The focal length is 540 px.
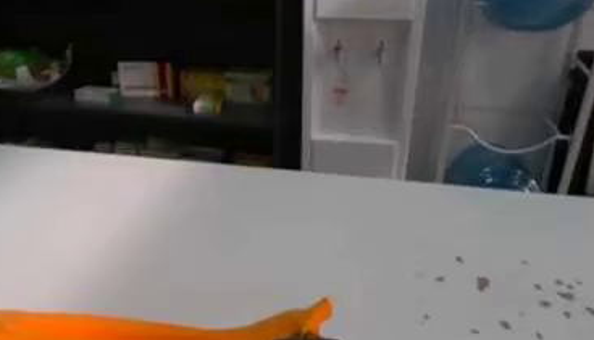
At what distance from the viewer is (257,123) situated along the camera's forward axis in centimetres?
161.3

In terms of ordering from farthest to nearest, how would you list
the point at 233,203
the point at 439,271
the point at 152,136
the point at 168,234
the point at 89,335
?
1. the point at 152,136
2. the point at 233,203
3. the point at 168,234
4. the point at 439,271
5. the point at 89,335

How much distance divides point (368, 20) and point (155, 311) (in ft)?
3.705

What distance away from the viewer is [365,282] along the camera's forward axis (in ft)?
1.246

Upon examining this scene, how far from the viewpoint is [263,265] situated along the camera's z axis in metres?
0.397

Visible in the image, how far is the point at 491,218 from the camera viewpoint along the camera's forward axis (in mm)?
459

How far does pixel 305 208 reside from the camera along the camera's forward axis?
1.545 ft

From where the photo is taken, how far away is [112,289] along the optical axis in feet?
1.212

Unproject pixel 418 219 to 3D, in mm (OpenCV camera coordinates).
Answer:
(103, 43, 455)

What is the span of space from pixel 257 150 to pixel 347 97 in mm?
497

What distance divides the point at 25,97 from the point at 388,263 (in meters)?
1.705

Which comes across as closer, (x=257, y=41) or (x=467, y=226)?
(x=467, y=226)

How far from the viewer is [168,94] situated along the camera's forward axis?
180.9 centimetres

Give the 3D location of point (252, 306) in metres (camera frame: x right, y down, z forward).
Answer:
(-0.030, 0.093, 0.355)

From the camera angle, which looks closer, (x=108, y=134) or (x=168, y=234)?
(x=168, y=234)

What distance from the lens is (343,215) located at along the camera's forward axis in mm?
463

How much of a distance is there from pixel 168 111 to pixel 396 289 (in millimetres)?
1407

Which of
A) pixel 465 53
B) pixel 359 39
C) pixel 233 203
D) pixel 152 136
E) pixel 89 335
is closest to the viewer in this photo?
pixel 89 335

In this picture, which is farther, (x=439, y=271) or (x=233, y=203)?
(x=233, y=203)

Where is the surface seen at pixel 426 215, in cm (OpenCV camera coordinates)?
(11.2, 4.0, 46.4)

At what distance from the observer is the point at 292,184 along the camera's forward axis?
20.14 inches

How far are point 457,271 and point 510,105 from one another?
4.798 ft

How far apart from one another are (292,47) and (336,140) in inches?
15.17
